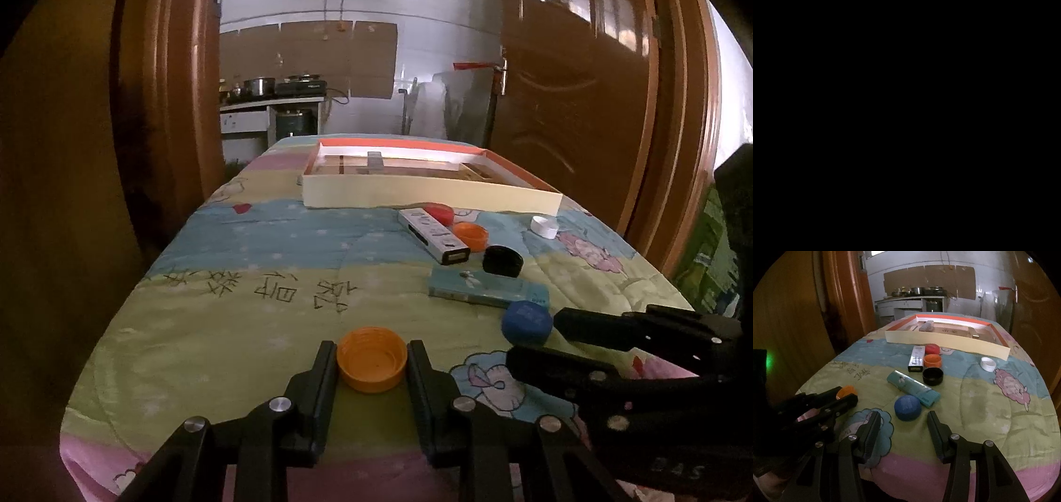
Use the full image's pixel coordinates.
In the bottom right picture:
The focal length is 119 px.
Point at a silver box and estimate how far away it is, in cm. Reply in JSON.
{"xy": [916, 360], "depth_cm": 19.9}
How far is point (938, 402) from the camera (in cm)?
13.8
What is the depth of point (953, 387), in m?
0.154
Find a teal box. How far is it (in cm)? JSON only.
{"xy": [912, 389], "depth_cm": 14.9}
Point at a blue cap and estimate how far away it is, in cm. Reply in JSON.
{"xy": [908, 408], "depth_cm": 12.4}
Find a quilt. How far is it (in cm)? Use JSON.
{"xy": [974, 405], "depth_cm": 12.6}
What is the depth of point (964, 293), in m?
1.419
